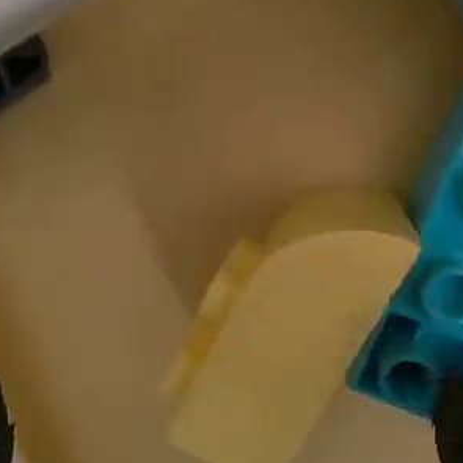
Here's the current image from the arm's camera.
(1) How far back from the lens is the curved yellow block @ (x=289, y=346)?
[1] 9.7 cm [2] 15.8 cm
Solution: [1] 9.7 cm
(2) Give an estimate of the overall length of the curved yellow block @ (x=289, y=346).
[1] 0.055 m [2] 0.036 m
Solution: [1] 0.055 m
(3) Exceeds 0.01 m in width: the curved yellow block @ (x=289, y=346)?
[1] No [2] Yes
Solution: [2] Yes
